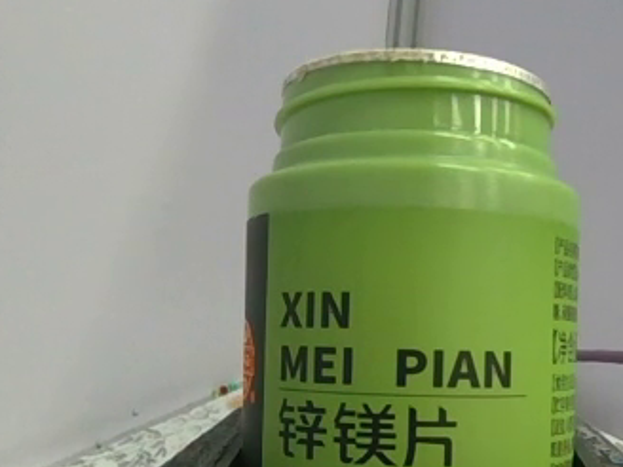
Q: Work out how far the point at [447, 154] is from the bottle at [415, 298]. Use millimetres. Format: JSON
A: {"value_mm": 19}
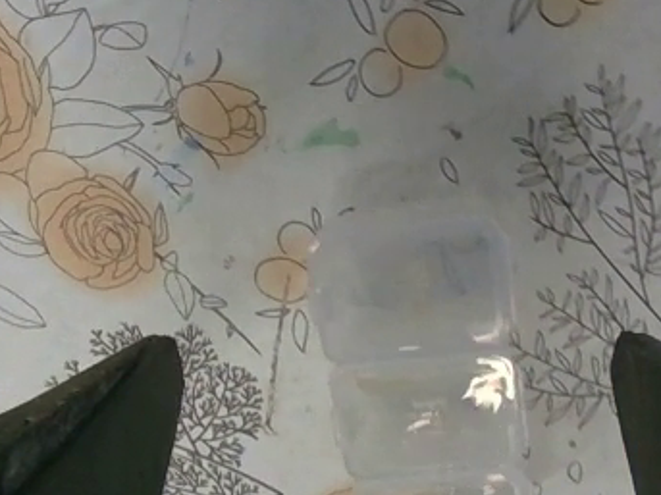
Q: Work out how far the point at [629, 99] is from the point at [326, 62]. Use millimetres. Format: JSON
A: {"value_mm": 63}
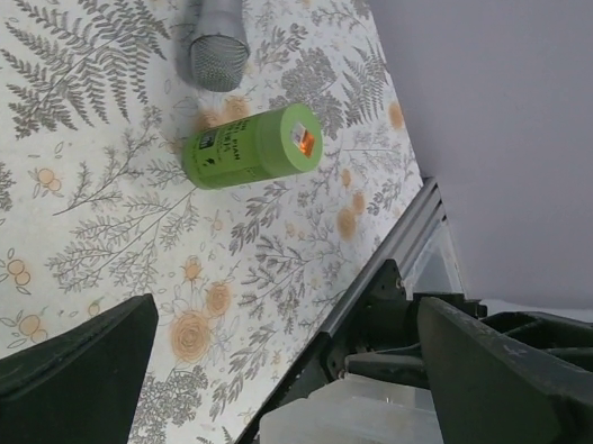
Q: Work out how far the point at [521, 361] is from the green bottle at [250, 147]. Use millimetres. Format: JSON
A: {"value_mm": 283}
